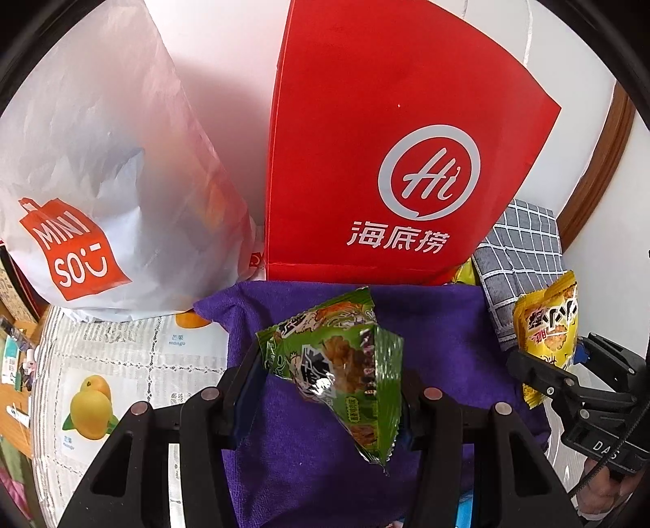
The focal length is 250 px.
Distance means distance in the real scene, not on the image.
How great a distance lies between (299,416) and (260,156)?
0.861 ft

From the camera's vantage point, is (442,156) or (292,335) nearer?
(292,335)

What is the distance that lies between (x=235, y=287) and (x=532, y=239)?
48.1 centimetres

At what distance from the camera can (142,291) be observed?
154mm

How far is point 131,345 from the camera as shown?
185mm

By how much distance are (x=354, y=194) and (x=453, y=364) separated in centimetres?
20.8

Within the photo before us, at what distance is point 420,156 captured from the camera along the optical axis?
141 mm

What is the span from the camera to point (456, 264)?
0.25m

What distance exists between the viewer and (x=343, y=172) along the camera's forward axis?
0.15m

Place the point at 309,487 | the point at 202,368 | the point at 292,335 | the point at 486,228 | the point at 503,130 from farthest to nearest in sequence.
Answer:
the point at 486,228 → the point at 202,368 → the point at 309,487 → the point at 503,130 → the point at 292,335

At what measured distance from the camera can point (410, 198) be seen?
0.17 m

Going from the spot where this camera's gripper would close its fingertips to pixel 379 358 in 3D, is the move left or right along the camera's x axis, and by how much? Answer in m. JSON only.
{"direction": "right", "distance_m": 0.018}

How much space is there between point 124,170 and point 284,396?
195 mm

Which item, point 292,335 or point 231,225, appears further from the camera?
point 231,225

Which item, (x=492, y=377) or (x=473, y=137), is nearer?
(x=473, y=137)

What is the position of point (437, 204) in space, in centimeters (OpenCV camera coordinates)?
(9.3, -6.2, 17.6)

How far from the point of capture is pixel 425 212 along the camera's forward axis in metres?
0.18

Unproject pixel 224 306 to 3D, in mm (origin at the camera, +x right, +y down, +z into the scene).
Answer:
(-78, 20, 194)

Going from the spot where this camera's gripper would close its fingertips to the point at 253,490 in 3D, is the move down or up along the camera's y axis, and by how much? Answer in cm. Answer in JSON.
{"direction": "down", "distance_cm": 10.7}

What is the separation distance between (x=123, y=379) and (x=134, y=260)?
125 mm

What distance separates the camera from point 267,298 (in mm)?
215

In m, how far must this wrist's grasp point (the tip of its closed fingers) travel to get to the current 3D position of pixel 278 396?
0.09

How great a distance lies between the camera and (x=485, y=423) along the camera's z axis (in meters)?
0.06

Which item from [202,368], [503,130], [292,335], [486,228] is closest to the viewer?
[292,335]

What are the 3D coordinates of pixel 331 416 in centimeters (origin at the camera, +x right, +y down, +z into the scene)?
(0.9, 11.2, 18.6)

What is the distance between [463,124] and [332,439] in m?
0.25

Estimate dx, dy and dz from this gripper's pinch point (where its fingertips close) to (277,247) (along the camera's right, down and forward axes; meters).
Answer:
(-0.035, -0.063, 0.070)
